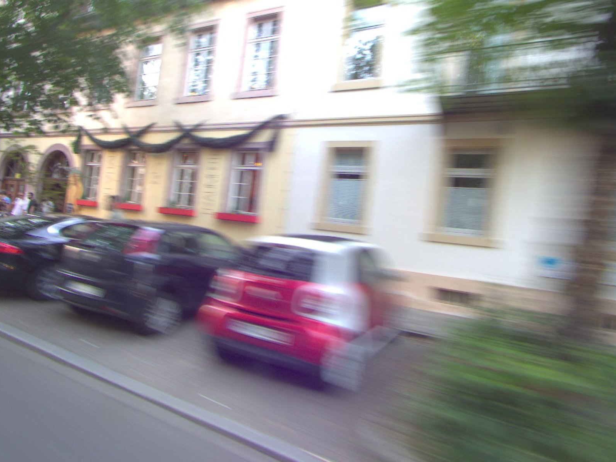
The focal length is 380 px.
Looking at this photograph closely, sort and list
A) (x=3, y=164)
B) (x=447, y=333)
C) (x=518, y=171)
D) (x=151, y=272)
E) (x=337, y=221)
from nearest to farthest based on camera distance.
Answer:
1. (x=151, y=272)
2. (x=447, y=333)
3. (x=518, y=171)
4. (x=337, y=221)
5. (x=3, y=164)

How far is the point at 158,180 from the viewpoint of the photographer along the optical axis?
41.6 ft

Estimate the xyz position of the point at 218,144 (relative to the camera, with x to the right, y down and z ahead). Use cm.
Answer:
(-270, -249, 1134)

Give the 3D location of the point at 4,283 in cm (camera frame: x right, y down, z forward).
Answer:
(-446, 75, 534)

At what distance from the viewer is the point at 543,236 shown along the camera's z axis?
26.2 feet

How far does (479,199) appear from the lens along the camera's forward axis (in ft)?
28.7

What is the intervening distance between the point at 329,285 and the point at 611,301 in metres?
2.23

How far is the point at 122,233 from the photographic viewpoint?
5045 mm

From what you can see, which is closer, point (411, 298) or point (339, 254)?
point (339, 254)

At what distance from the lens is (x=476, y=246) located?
27.9 ft

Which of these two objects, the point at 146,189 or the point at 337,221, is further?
the point at 146,189

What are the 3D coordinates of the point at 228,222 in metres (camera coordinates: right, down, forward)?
(-2.40, -0.25, 11.31)

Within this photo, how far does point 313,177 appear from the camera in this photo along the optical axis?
1027 centimetres

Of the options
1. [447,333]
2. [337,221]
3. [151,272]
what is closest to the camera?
[151,272]

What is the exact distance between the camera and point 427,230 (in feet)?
29.3

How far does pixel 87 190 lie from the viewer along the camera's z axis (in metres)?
14.6

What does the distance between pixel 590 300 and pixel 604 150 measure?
39.7 inches

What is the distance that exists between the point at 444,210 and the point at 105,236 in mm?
7108

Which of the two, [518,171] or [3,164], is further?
[3,164]

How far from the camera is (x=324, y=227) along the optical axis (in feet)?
32.7

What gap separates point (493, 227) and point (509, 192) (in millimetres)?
784

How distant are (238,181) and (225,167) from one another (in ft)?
2.06

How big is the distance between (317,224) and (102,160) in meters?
9.20
